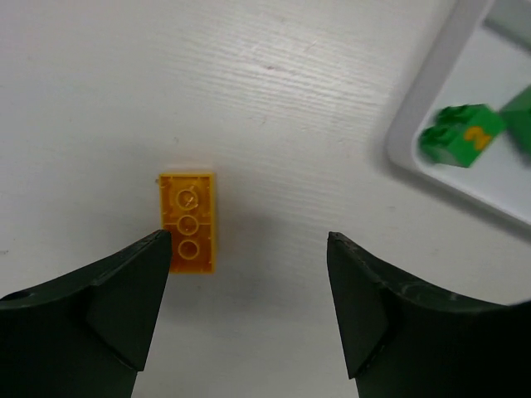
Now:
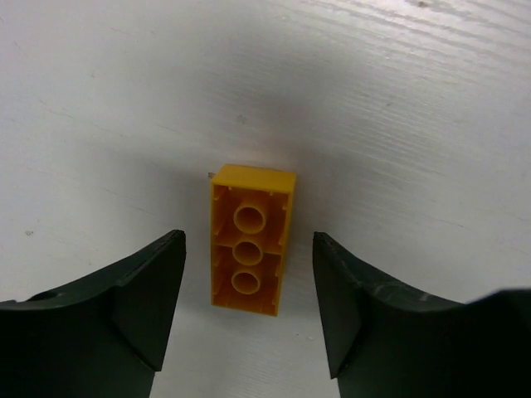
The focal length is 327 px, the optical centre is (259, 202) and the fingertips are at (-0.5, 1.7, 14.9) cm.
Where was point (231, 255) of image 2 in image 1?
[176, 229]
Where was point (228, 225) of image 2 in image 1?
[173, 207]
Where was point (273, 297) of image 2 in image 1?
[209, 257]
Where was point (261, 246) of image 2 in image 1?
[196, 219]
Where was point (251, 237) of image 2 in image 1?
[189, 213]
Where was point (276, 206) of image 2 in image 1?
[203, 189]
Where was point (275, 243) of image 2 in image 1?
[206, 215]
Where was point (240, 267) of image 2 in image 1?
[183, 237]
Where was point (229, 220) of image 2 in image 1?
[173, 203]
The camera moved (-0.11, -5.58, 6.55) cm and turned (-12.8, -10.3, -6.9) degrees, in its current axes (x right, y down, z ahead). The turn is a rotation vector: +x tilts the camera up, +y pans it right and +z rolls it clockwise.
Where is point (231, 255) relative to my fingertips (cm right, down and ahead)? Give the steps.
Match in image 1: (176, 229)
Lens distortion: small
With the camera's turn undone = (176, 229) rotated by (12.8, 10.3, 6.9) degrees = (238, 149)
Parallax in y = 149 − 255 = -106 px
Pixels from centre = 149 − 202 = -53 px
Depth = (focal length × move down − pixels from centre × move ahead) ÷ parallax = (327 × (-5.58) − (-53) × 6.55) ÷ (-106) = (-1824.66 − (-347.15)) ÷ (-106) = -1477.51 ÷ (-106) = 13.9 cm
Right of the camera = (x − centre x) × depth ÷ focal length = (231 − 259) × 13.9 ÷ 327 = -1.2 cm
Down from the camera = (y − centre y) × depth ÷ focal length = (255 − 202) × 13.9 ÷ 327 = 2.3 cm
From the fingertips = (right, down, depth) − fingertips = (-1.2, 2.3, 13.9) − (-0.5, 1.7, 14.9) = (-0.7, 0.6, -1.0) cm
Between the fingers? yes
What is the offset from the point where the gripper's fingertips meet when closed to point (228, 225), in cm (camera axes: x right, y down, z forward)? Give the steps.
Match in image 1: (173, 207)
Lens distortion: small
With the camera's turn undone = (173, 207) rotated by (12.8, 10.3, 6.9) degrees = (237, 127)
Parallax in y = 127 − 225 = -98 px
Pixels from centre = 127 − 202 = -75 px
Depth = (focal length × move down − pixels from centre × move ahead) ÷ parallax = (327 × (-5.58) − (-75) × 6.55) ÷ (-98) = (-1824.66 − (-491.25)) ÷ (-98) = -1333.41 ÷ (-98) = 13.6 cm
Right of the camera = (x − centre x) × depth ÷ focal length = (228 − 259) × 13.6 ÷ 327 = -1.3 cm
Down from the camera = (y − centre y) × depth ÷ focal length = (225 − 202) × 13.6 ÷ 327 = 1.0 cm
From the fingertips = (right, down, depth) − fingertips = (-1.3, 1.0, 13.6) − (-0.5, 1.7, 14.9) = (-0.8, -0.7, -1.3) cm
Between the fingers? maybe
